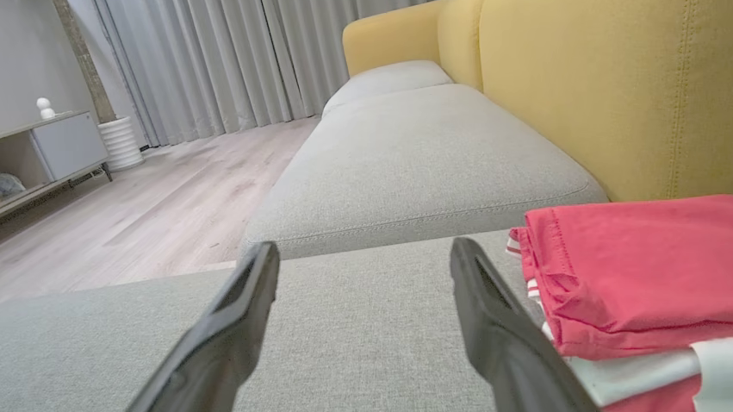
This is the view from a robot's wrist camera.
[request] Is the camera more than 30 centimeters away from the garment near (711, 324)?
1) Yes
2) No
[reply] 2
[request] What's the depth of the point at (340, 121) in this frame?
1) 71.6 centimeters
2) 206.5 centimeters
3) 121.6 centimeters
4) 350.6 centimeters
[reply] 3
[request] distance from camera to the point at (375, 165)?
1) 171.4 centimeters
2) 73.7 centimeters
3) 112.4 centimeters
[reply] 2
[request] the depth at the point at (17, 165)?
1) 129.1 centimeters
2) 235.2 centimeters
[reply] 2
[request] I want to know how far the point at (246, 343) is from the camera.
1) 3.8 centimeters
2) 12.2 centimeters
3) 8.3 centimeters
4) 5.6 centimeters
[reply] 3
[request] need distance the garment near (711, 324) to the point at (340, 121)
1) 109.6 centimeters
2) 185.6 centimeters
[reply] 1
